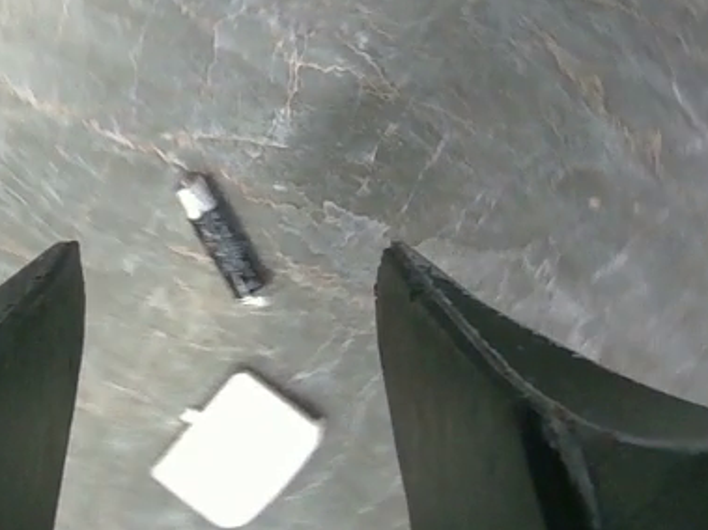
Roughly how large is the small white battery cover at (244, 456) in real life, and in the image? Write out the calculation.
Physical span ≈ 3.9 cm
Edge pixels: (188, 414), (285, 487)
Apparent span = √((285 - 188)² + (487 - 414)²) = 121 px
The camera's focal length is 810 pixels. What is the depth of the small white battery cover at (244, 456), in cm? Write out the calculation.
Depth = focal length × physical span / apparent span = 810 × 3.9 / 121 = 26.1 cm
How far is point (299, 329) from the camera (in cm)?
24.9
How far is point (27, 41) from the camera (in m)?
0.231
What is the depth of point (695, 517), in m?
0.050
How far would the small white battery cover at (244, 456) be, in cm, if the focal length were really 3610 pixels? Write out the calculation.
Depth = focal length × physical span / apparent span = 3610 × 3.9 / 121 = 116.4 cm
